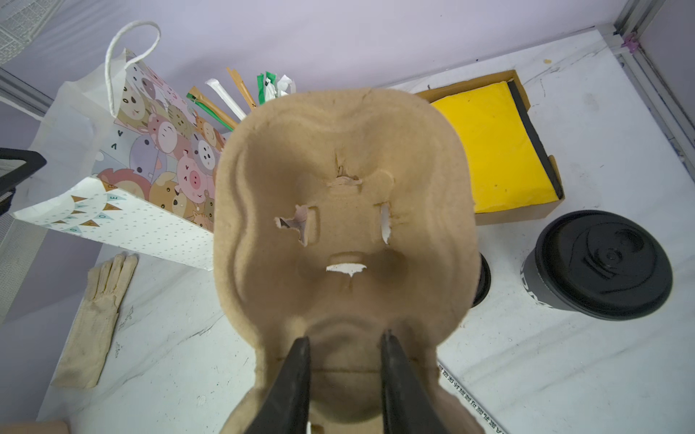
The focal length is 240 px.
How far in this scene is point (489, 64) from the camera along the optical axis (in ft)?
1.492

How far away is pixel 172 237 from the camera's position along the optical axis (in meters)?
0.349

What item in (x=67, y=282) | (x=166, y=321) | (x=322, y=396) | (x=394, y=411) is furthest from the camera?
(x=67, y=282)

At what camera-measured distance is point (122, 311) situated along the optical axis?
51.9 cm

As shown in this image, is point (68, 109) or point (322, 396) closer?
point (322, 396)

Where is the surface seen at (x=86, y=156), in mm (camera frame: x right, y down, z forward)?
(-364, -70, 344)

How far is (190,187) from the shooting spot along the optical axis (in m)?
0.344

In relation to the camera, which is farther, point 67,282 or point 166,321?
point 67,282

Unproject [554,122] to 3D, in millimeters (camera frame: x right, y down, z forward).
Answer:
(327, -128, 378)

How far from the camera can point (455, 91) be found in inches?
15.68

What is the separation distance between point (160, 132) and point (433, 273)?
36.5 cm

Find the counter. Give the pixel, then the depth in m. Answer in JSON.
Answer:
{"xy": [564, 375], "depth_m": 0.272}

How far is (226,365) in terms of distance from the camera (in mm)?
401

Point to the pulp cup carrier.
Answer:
(339, 170)

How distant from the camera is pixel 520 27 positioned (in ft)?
1.430

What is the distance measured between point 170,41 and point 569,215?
66.3cm

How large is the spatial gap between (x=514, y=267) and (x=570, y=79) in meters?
0.313

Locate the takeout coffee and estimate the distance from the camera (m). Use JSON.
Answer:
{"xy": [602, 263], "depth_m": 0.200}

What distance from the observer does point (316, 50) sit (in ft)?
1.555

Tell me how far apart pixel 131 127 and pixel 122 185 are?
0.066 m
